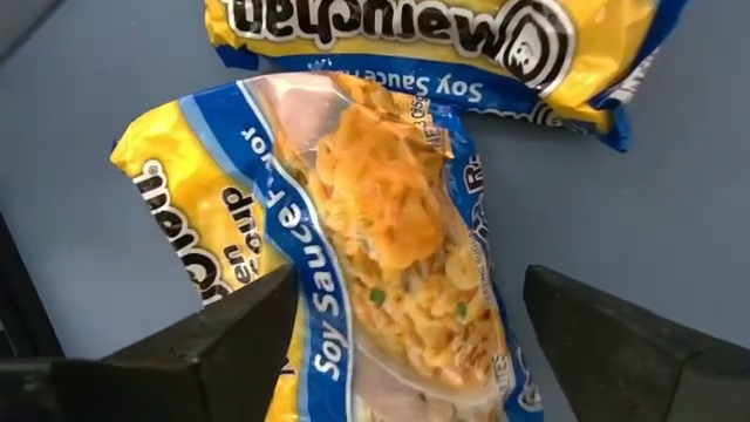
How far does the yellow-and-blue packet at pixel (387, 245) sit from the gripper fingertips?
2.6 centimetres.
